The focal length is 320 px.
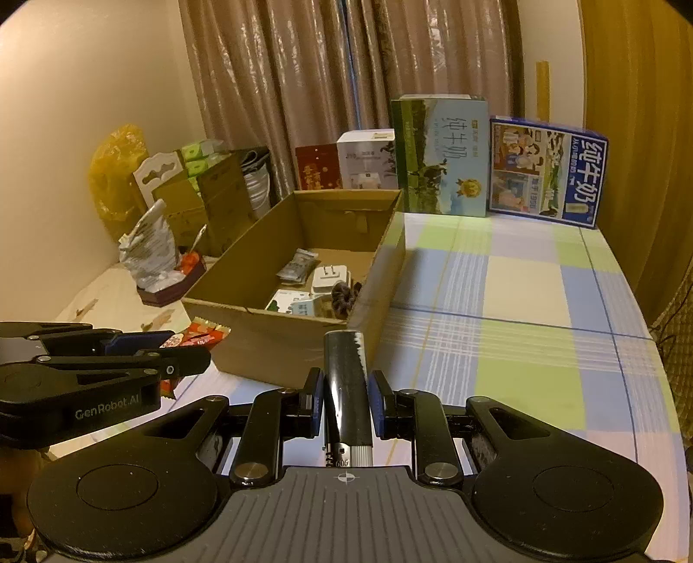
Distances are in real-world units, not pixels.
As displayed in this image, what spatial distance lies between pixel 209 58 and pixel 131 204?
103.8 centimetres

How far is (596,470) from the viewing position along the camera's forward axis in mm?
45

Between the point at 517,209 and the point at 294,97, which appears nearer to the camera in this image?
the point at 517,209

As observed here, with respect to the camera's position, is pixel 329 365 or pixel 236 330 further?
pixel 236 330

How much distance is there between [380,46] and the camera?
1.19 metres

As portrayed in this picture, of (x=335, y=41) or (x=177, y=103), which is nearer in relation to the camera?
(x=335, y=41)

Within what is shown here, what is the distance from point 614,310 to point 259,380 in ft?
1.87

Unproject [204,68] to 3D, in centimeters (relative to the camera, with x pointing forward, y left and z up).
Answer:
(148.1, 88.1, 142.7)

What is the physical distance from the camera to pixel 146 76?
1288mm

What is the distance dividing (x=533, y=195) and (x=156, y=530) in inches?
31.50

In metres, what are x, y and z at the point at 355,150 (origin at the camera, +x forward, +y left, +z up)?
(0.676, -0.020, 0.335)

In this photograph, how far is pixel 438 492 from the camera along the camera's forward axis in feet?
0.17

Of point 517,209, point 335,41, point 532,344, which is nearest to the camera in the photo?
point 532,344

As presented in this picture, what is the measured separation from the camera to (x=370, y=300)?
358mm

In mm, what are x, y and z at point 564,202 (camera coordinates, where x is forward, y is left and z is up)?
(599, -502, 222)

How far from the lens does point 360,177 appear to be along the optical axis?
0.72 meters

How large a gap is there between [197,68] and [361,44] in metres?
1.05

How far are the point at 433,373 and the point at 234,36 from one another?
197.1 cm

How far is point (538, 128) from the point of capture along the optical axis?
0.53 meters

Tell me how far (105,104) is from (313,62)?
45.12 inches

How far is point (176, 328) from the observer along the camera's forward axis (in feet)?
3.12

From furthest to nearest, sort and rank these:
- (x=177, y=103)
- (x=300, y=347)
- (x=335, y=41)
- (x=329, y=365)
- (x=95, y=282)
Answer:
(x=177, y=103) > (x=95, y=282) > (x=335, y=41) > (x=300, y=347) > (x=329, y=365)

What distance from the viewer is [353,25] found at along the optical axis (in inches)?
43.83
